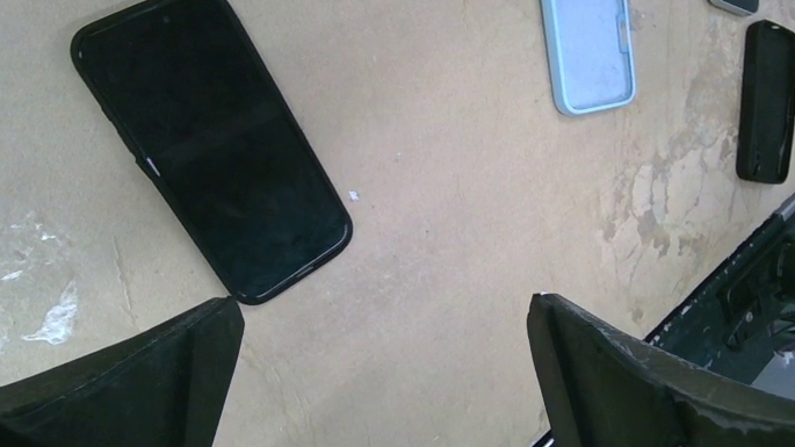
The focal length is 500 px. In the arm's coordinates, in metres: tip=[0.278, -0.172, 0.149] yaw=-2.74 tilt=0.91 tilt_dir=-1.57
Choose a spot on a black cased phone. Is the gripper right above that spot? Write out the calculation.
Black cased phone: at (209, 136)
Spot straight below the gripper: (286, 265)
Gap right in the picture ≈ -0.039 m
Gap up in the picture ≈ 0.064 m
Picture right, in the arm's axes = (cos(yaw), sin(yaw)) = (cos(-2.74), sin(-2.74)) = (-0.920, -0.391)
Picture up, in the arm's axes = (-sin(yaw), cos(yaw)) = (0.391, -0.920)
Move = gap right × picture right + gap up × picture up = -0.039 × (-0.920, -0.391) + 0.064 × (0.391, -0.920) = (0.061, -0.044) m
New position = tip + move = (0.278, -0.172) + (0.061, -0.044) = (0.339, -0.216) m
Length of the move = √(0.061² + (-0.044)²) = 0.075 m
Lined up (within 0.02 m)? 0.075 ≥ 0.02, so no
